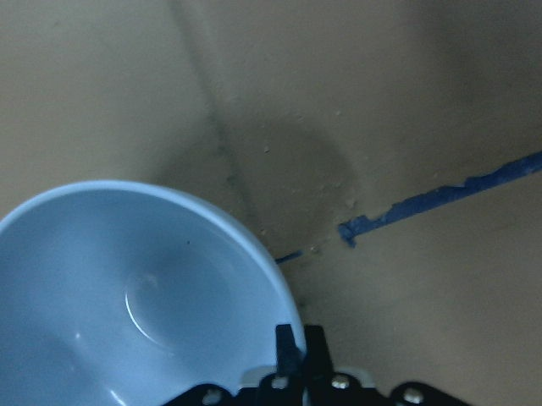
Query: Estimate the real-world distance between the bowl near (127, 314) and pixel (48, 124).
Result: roughly 130 millimetres
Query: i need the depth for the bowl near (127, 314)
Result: roughly 192 millimetres
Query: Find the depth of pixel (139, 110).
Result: roughly 233 millimetres
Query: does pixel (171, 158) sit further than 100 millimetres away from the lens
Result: yep
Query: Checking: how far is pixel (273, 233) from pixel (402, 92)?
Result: roughly 109 millimetres
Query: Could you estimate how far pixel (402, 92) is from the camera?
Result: roughly 220 millimetres
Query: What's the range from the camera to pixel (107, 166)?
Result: roughly 238 millimetres
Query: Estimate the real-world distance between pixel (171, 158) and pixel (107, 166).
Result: roughly 40 millimetres
